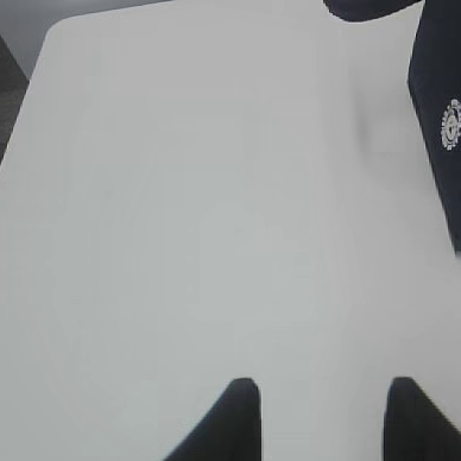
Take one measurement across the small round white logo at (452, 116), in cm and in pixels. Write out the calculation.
True size ≈ 3.0 cm
Edge pixels: (449, 150), (455, 98)
Size in the image = sqrt((455 - 449)^2 + (150 - 98)^2) = 52 px
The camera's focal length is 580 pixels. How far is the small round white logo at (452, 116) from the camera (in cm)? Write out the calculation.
Distance from the camera = focal length * true size / size in the image = 580 * 3.0 / 52 = 33.5 cm
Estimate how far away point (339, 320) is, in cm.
34.0
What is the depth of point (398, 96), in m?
0.467
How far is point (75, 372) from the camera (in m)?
0.332
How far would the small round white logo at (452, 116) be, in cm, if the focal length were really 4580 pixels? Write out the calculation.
Distance from the camera = focal length * true size / size in the image = 4580 * 3.0 / 52 = 264.2 cm
